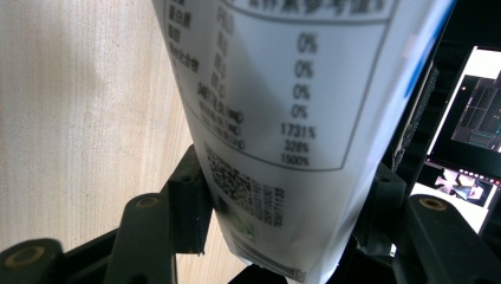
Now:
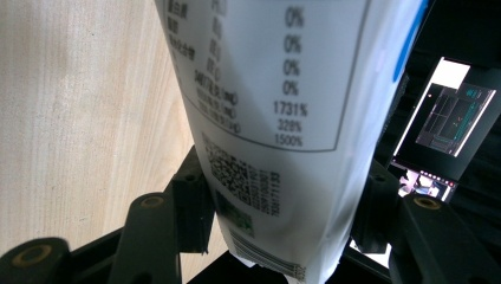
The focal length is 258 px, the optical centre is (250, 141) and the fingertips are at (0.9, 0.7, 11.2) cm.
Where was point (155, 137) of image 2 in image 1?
[180, 144]
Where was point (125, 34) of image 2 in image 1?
[148, 44]
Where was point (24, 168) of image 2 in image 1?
[61, 176]
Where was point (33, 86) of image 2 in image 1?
[66, 98]
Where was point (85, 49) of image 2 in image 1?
[111, 59]
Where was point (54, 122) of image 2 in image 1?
[86, 131]
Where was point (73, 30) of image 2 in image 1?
[100, 42]
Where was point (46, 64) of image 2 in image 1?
[77, 76]
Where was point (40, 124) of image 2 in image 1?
[74, 134]
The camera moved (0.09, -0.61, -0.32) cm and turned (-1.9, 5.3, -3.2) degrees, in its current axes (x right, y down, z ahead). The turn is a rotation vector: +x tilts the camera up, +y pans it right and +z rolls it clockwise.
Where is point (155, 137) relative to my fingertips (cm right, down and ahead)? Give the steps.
Match in image 1: (180, 144)
Lens distortion: small
Corrected for the turn = (180, 144) rotated by (1.9, -5.3, 3.2) degrees = (154, 131)
Parallax in y = 131 − 137 = -6 px, too small to triangulate
Estimated depth ≈ 23.1 cm
Right of the camera = (x − centre x) × depth ÷ focal length = (155 − 250) × 23.1 ÷ 258 = -8.5 cm
Down from the camera = (y − centre y) × depth ÷ focal length = (137 − 141) × 23.1 ÷ 258 = -0.4 cm
Offset = (right, down, depth) − fingertips = (-8.5, -0.4, 23.1) − (0.9, 0.7, 11.2) = (-9.4, -1.1, 11.9) cm
Between the fingers? no
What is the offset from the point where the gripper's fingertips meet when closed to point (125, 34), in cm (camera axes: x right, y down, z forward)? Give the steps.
Match in image 1: (148, 44)
Lens distortion: small
Corrected for the turn = (148, 44) rotated by (1.9, -5.3, 3.2) degrees = (124, 23)
Parallax in y = 23 − 34 = -11 px
Pixels from centre = 23 − 141 = -118 px
Depth = (focal length × move down − pixels from centre × move ahead) ÷ parallax = (258 × (-0.61) − (-118) × (-0.32)) ÷ (-11) = (-157.38 − 37.76) ÷ (-11) = -195.14 ÷ (-11) = 17.7 cm
Right of the camera = (x − centre x) × depth ÷ focal length = (125 − 250) × 17.7 ÷ 258 = -8.6 cm
Down from the camera = (y − centre y) × depth ÷ focal length = (34 − 141) × 17.7 ÷ 258 = -7.3 cm
Offset = (right, down, depth) − fingertips = (-8.6, -7.3, 17.7) − (0.9, 0.7, 11.2) = (-9.5, -8.0, 6.5) cm
Between the fingers? no
